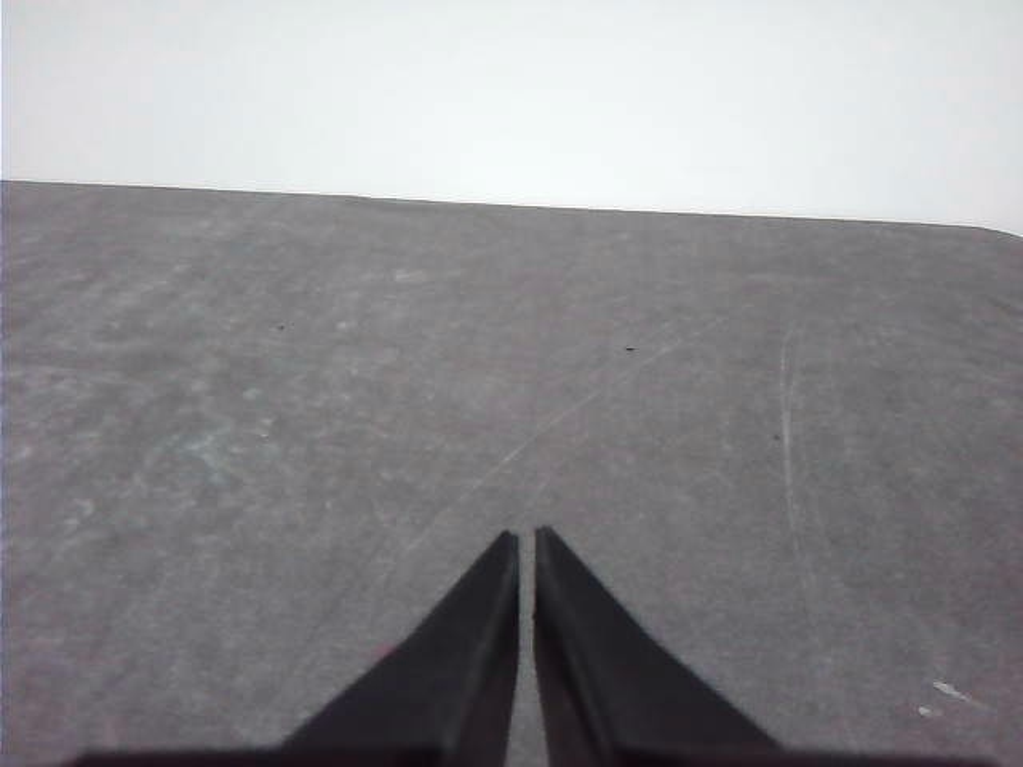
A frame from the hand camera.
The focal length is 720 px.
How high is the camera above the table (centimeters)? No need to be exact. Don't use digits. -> Twenty-two centimetres
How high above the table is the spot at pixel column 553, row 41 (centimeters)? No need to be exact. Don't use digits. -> Fifteen centimetres
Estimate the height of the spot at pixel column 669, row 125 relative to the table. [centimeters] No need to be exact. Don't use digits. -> Eight centimetres
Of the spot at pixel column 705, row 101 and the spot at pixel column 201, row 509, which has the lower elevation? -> The spot at pixel column 201, row 509
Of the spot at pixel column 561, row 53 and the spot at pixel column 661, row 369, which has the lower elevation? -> The spot at pixel column 661, row 369
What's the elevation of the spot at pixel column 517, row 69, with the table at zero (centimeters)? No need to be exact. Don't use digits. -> Twelve centimetres
